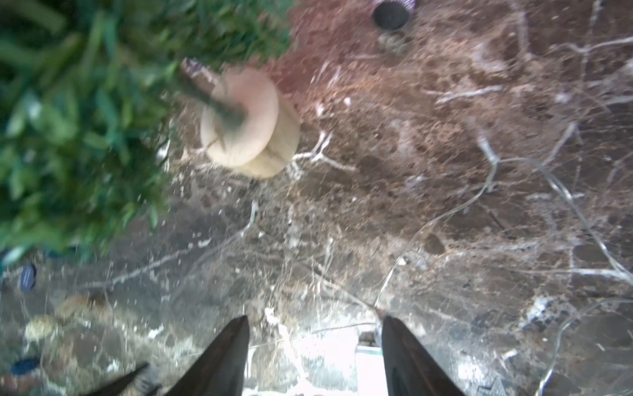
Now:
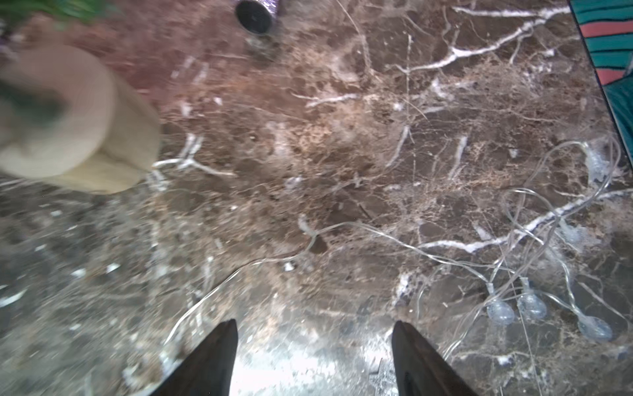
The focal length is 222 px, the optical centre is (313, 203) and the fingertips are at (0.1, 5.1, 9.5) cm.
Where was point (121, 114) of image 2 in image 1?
[280, 119]
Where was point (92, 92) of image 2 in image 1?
[263, 103]
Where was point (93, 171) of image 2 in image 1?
[258, 162]
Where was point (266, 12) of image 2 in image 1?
[405, 9]
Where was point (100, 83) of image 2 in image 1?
[269, 96]
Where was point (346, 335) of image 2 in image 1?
[456, 340]
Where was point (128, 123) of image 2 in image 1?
[282, 126]
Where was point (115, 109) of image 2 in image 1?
[277, 116]
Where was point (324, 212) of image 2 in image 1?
[445, 214]
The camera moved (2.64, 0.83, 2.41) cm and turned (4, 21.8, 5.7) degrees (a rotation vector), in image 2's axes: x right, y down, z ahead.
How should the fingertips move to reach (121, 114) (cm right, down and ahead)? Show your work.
Same point in image 1: (280, 119)
Lens distortion: small
Corrected for the turn = (280, 119) rotated by (-4, -21.8, -5.7) degrees = (177, 134)
Disparity in x = 177 - 121 = 56 px
Pixels from centre = 177 - 313 = -136 px
Depth = (focal length × move right - pixels from centre × move ahead) / disparity = (222 × 2.64 - (-136) × 2.41) / 56 = (586.08 - (-327.76)) / 56 = 913.84 / 56 = 16.3 cm
Right of the camera ≈ -14.1 cm
Down from the camera ≈ -6.1 cm
Offset = (right, down, depth) - fingertips = (-14.1, -6.1, 16.3) - (0.1, 5.1, 9.5) = (-14.2, -11.2, 6.8) cm
Is that point where the fingertips would close? no
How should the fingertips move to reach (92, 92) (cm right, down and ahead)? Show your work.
Same point in image 1: (263, 103)
Lens distortion: small
Corrected for the turn = (263, 103) rotated by (-4, -21.8, -5.7) degrees = (153, 115)
Disparity in x = 153 - 92 = 61 px
Pixels from centre = 153 - 313 = -160 px
Depth = (focal length × move right - pixels from centre × move ahead) / disparity = (222 × 2.64 - (-160) × 2.41) / 61 = (586.08 - (-385.6)) / 61 = 971.68 / 61 = 15.9 cm
Right of the camera ≈ -15.9 cm
Down from the camera ≈ -7.5 cm
Offset = (right, down, depth) - fingertips = (-15.9, -7.5, 15.9) - (0.1, 5.1, 9.5) = (-16.0, -12.6, 6.4) cm
Is that point where the fingertips would close? no
